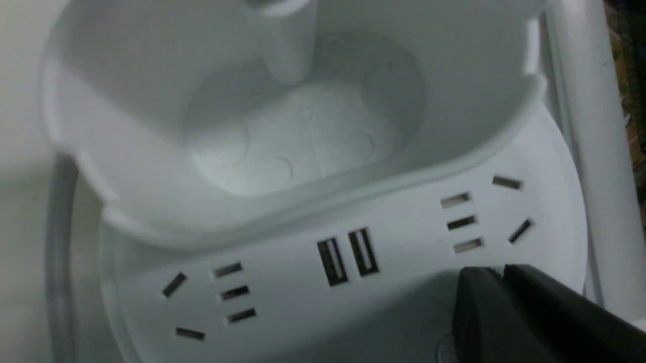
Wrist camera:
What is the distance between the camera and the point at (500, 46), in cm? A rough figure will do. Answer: 8 cm.
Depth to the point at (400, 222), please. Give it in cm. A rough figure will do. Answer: 12 cm.
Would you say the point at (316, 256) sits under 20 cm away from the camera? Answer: Yes.
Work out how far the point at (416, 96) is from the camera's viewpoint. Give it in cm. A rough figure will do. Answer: 12 cm.
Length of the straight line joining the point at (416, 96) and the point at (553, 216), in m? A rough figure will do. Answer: 0.05 m.
